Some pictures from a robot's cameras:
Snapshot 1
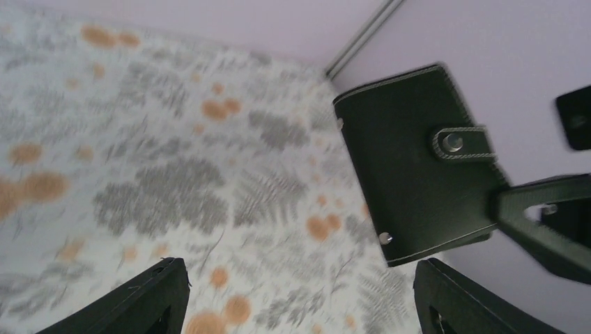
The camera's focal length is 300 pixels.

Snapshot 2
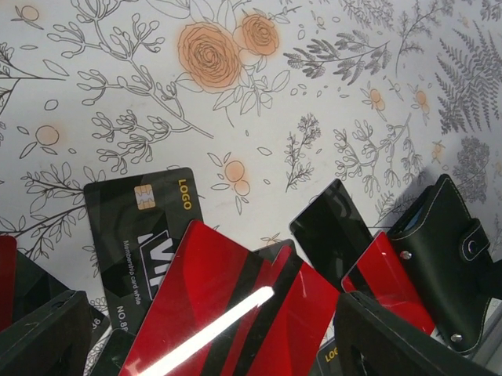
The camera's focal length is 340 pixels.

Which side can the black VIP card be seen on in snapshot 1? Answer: right
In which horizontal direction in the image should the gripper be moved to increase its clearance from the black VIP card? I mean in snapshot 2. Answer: right
